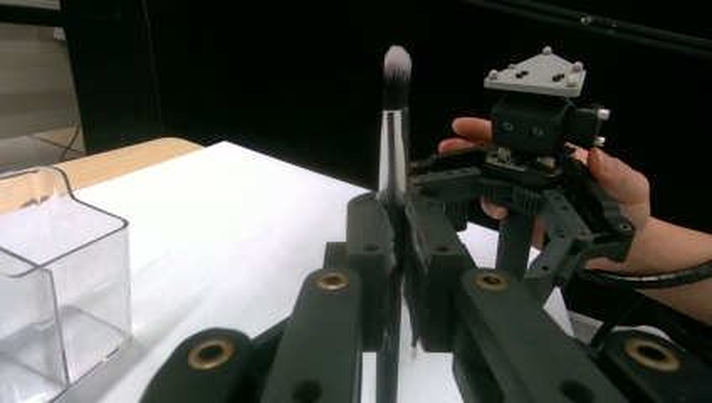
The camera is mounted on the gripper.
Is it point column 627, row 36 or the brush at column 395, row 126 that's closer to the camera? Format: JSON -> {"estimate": "brush at column 395, row 126"}
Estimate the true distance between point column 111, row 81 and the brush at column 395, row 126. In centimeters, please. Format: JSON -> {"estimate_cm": 138.7}
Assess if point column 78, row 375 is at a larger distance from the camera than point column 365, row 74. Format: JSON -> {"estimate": false}
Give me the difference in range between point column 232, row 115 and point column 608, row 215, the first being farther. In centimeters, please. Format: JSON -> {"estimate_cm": 108.4}
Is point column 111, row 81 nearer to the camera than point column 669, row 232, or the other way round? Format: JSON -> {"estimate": "point column 669, row 232"}
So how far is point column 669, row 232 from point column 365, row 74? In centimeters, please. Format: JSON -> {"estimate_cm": 93.6}
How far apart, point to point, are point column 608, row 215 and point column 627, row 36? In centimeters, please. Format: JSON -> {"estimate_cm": 96.3}
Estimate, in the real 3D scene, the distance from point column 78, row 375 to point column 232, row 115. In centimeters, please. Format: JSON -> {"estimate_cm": 118.4}
